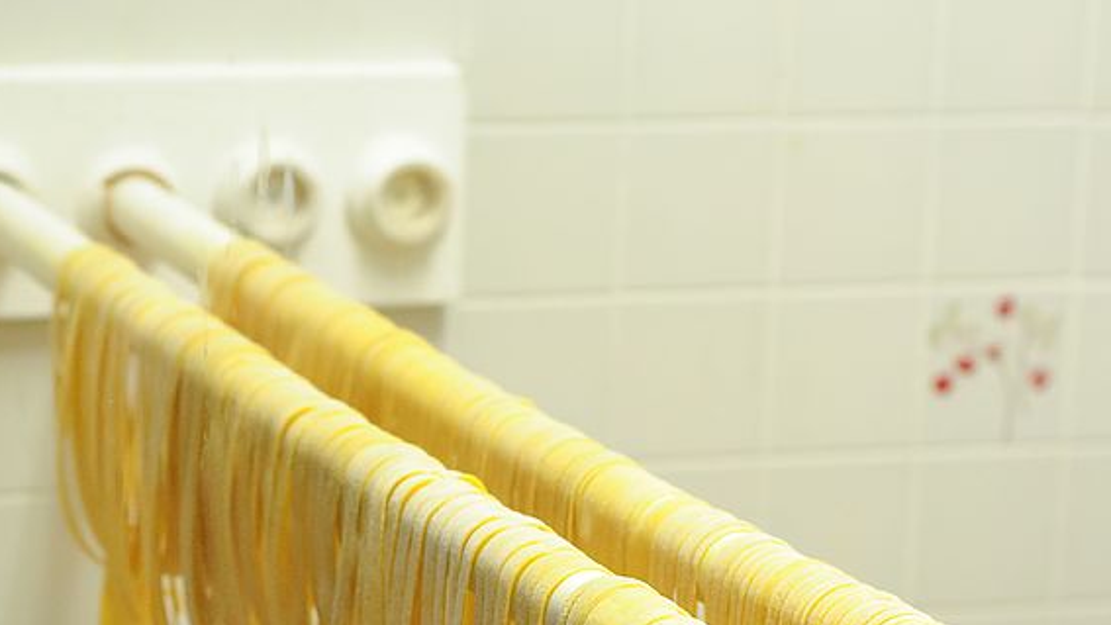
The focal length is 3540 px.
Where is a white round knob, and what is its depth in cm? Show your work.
Position in the image: (400, 194)
Opposite edges: (392, 249), (408, 138)
Apparent size = √((408 - 392)² + (249 - 138)²) = 112 px
Actual size ≈ 6.2 cm
Distance = focal length × actual size / apparent size = 3540 × 6.2 / 112 = 196.0 cm
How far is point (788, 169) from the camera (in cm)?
198.1
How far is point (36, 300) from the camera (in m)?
1.927
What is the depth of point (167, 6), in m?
1.919
